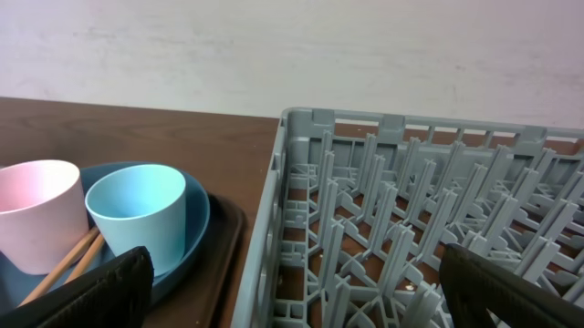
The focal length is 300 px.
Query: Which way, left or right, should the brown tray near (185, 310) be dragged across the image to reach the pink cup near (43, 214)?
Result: Left
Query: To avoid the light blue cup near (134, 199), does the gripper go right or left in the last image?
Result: Right
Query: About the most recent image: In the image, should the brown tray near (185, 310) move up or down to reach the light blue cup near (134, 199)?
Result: Up
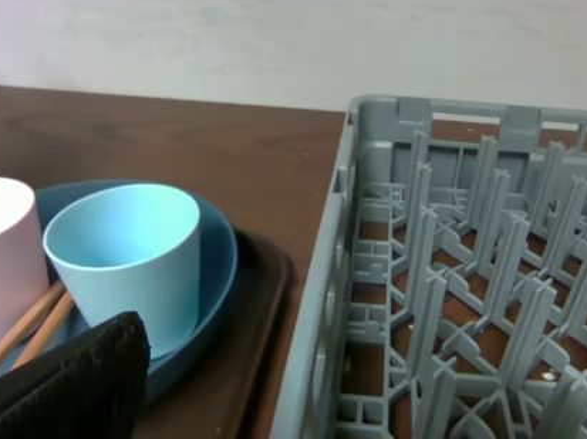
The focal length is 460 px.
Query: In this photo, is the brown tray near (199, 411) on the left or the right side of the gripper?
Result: Left
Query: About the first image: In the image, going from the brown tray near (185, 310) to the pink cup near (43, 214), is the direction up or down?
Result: Up
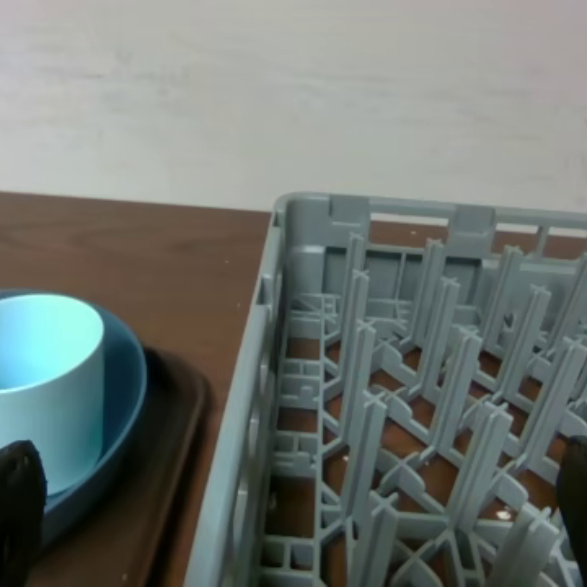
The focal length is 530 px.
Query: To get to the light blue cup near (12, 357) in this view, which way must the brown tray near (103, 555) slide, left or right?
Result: Left
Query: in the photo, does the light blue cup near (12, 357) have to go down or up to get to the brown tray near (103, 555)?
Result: Down
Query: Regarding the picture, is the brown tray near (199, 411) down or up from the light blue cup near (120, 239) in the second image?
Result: Down
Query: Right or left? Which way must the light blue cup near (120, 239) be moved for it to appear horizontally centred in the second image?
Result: Right
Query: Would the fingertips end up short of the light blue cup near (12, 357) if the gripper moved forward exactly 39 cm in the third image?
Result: No
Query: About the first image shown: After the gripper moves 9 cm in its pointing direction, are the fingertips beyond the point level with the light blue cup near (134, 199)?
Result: No
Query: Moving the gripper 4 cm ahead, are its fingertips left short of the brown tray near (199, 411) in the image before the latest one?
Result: Yes
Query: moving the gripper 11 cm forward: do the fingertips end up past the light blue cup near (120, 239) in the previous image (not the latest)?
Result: No
